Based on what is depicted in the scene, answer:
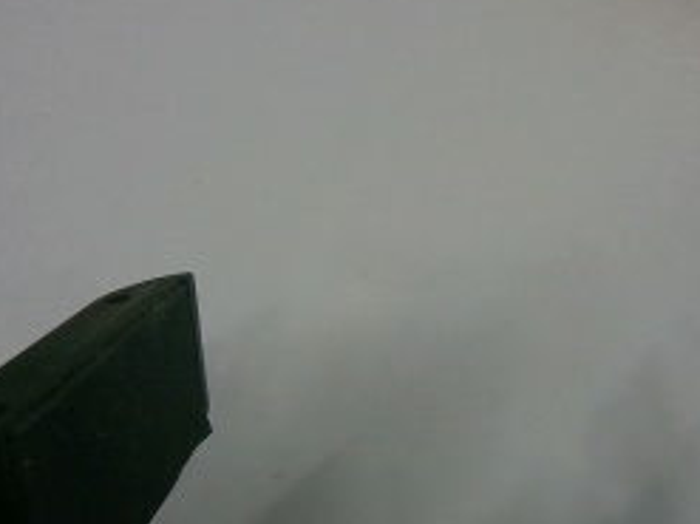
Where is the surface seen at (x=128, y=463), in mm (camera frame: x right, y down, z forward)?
(-26, 24, 76)

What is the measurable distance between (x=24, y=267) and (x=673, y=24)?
248mm

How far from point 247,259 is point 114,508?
0.288 ft

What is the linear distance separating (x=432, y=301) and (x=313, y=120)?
0.075 m

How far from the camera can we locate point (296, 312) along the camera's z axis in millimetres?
147

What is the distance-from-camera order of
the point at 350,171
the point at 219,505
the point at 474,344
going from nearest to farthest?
1. the point at 219,505
2. the point at 474,344
3. the point at 350,171

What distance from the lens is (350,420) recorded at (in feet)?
0.425

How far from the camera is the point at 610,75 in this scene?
215mm

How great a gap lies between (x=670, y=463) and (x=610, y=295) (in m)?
0.045

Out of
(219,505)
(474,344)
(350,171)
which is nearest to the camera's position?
(219,505)

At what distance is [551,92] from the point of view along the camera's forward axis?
0.677ft

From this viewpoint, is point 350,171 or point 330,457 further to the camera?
point 350,171

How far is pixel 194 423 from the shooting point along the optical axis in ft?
0.293

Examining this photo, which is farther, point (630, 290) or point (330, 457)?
point (630, 290)

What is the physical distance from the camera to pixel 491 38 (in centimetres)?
22.6

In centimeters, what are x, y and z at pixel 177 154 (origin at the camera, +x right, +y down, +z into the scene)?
(-4.7, -3.0, 18.0)

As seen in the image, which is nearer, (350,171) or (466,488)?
(466,488)

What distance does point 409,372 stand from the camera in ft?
0.449

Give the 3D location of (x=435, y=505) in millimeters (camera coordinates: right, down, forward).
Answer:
(17, 48, 118)

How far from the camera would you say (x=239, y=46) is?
215 mm

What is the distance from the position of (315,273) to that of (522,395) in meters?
0.058

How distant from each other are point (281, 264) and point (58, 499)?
0.307 ft

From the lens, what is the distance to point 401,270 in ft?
0.509
